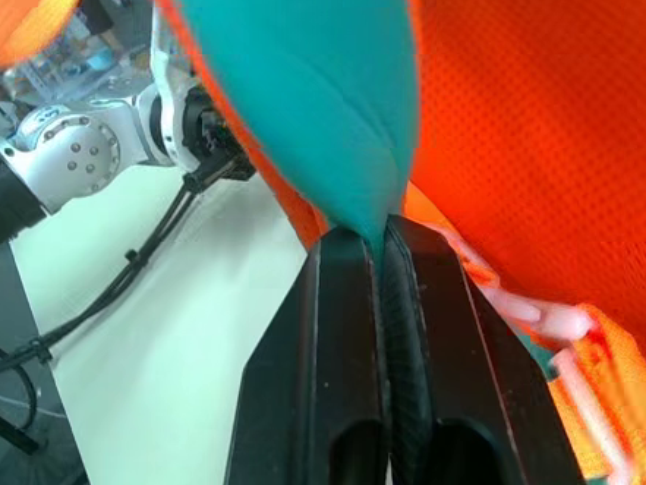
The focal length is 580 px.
Say the depth of the spot at column 355, row 166. No need to be exact.
around 80 mm
How far away does the spot at column 280, row 378 sit from the point where this was shot? No need to be exact.
around 64 mm
Is the spot at column 254, row 280 nearer the camera than the spot at column 448, row 289 is?
no
Estimate the camera's range to the spot at column 375, row 112. No need to be exact.
around 78 mm
please estimate depth for the spot at column 177, row 418
No need to be exact.
around 290 mm
